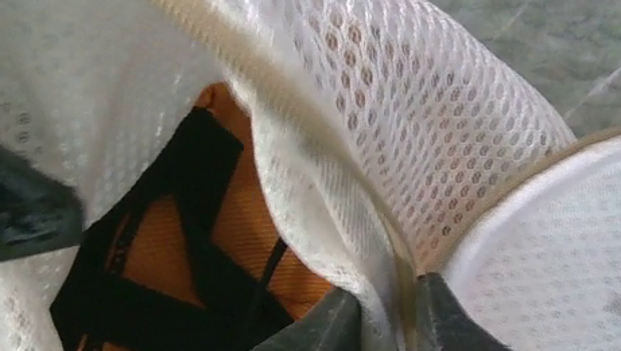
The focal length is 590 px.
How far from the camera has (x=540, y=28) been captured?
0.203 m

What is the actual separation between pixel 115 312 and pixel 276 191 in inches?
3.36

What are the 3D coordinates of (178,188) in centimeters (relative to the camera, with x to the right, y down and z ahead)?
(-3.9, 0.4, 18.9)

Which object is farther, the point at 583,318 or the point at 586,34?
the point at 586,34

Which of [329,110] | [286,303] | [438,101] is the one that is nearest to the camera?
[329,110]

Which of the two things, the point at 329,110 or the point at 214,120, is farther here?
the point at 214,120

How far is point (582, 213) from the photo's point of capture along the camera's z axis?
0.514ft

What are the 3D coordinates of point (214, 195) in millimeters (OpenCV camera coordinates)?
(-28, 7, 188)

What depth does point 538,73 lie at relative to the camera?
202mm

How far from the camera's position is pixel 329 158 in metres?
0.125

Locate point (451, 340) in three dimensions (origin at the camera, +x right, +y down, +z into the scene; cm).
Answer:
(2.3, 2.7, 9.1)

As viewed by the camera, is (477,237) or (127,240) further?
(127,240)

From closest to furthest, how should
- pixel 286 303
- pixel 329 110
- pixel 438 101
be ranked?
pixel 329 110 → pixel 438 101 → pixel 286 303

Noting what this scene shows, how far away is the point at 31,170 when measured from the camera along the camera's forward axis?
5.52 inches

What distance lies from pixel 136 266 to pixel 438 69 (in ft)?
0.358

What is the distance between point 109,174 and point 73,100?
0.023 metres

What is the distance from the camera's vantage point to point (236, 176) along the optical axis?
0.616 ft

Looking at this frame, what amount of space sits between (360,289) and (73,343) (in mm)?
101

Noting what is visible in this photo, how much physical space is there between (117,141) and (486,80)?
3.92 inches

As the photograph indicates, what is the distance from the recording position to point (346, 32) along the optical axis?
0.128m

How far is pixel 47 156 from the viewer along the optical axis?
154 mm

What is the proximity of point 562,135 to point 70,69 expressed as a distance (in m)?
0.133

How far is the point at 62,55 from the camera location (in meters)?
0.149
